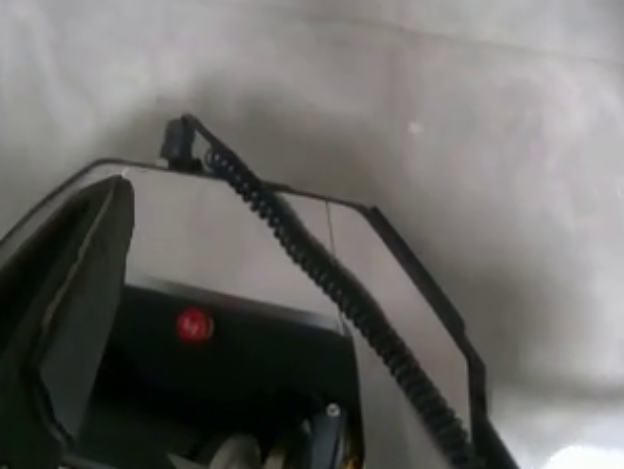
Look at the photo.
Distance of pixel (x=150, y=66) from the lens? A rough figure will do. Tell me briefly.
I'd estimate 870 mm.
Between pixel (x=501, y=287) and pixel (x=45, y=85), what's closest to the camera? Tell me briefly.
Closer: pixel (x=501, y=287)
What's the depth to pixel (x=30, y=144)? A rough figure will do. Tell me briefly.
Around 916 mm.
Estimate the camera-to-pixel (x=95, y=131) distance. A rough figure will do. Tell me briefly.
It's roughly 891 mm from the lens.
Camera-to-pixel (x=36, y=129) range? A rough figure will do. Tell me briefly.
Approximately 916 mm.
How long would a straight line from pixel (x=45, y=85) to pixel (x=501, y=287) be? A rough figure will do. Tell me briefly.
Close to 629 mm.
